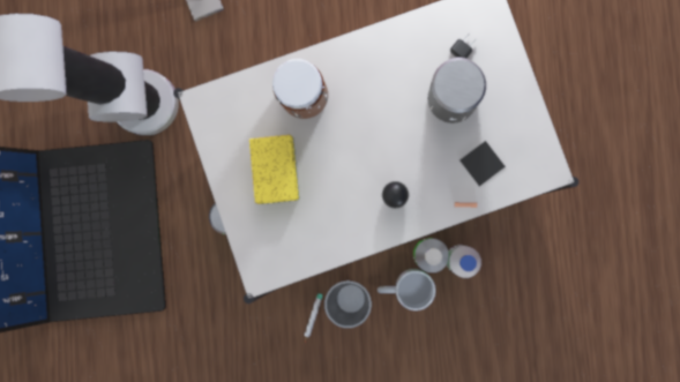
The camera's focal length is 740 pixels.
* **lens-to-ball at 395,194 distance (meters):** 1.0
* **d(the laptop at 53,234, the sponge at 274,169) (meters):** 0.7
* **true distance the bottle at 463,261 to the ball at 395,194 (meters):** 0.3
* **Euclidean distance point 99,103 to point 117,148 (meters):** 0.2
